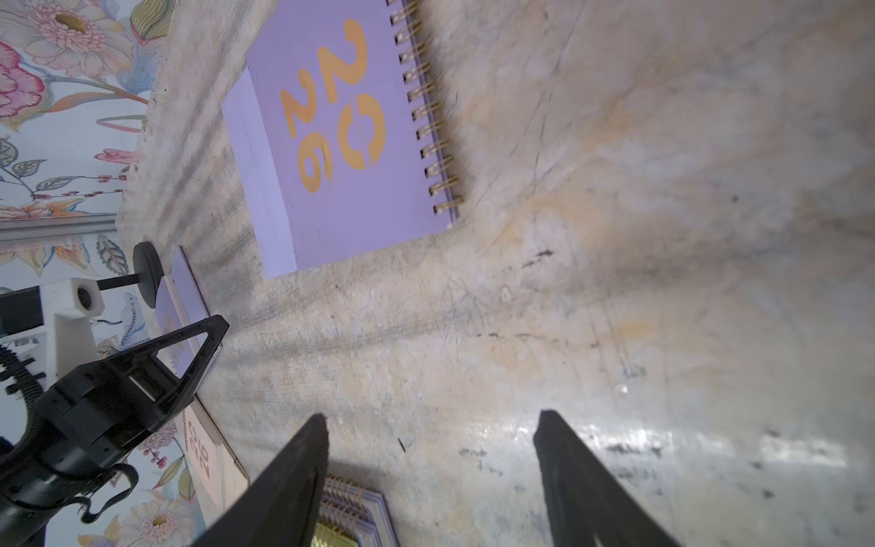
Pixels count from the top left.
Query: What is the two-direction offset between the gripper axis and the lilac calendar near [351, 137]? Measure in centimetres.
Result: Left by 4.5 cm; up by 6.9 cm.
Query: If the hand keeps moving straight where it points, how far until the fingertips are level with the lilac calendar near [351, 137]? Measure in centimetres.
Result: Around 12.2 cm.
